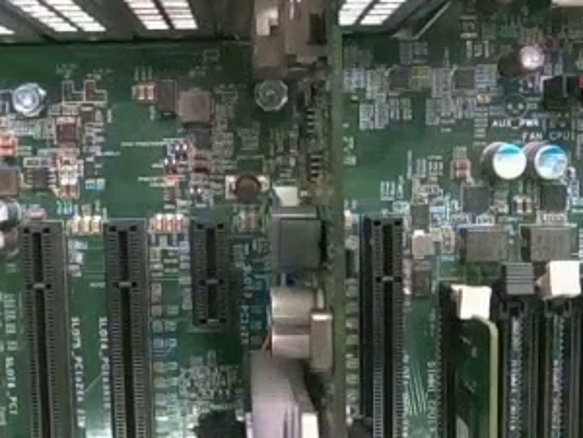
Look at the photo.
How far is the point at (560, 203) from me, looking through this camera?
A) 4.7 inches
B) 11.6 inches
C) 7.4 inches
C)
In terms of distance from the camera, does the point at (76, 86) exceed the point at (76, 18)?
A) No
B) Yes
B)
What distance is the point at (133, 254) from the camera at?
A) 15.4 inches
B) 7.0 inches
B)
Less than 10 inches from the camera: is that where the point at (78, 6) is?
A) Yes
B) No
A)
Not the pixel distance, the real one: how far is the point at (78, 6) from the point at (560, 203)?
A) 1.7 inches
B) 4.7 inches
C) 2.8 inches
B)
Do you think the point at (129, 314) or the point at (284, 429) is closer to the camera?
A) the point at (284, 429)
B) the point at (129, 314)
A)
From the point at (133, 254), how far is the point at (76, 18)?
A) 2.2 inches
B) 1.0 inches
A)
